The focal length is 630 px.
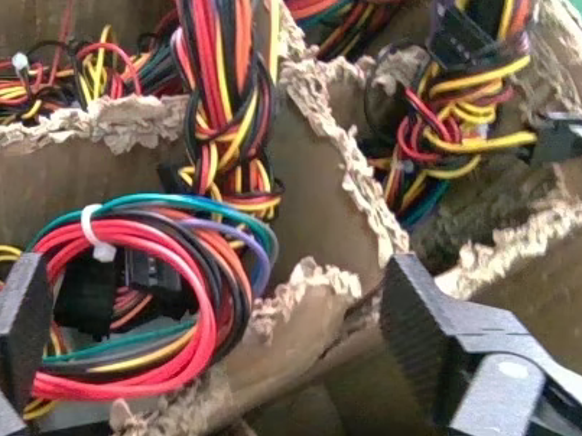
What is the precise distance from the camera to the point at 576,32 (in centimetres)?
23.2

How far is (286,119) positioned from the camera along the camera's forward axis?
215 millimetres

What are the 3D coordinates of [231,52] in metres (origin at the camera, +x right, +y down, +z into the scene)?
(-0.016, -0.043, 0.166)

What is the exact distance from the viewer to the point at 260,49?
0.565 feet

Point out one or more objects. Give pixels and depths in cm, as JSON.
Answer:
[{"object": "ragged divider", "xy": [282, 328], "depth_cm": 17.6}]

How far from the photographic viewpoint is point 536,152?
0.209 m

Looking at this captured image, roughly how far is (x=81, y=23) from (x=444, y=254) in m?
0.182

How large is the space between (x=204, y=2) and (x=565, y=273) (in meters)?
0.162

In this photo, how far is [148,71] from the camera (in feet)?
0.706

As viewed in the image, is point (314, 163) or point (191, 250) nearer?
point (191, 250)

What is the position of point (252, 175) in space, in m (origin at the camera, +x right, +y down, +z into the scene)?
(-0.012, -0.012, 0.180)

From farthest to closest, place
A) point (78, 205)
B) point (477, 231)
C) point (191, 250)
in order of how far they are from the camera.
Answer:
1. point (477, 231)
2. point (78, 205)
3. point (191, 250)

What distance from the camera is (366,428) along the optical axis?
329mm

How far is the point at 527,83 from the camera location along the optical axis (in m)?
0.237

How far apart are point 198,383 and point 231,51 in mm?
86

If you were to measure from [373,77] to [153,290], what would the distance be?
4.41 inches

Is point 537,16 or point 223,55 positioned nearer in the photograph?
point 223,55

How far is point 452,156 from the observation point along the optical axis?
23.3 centimetres
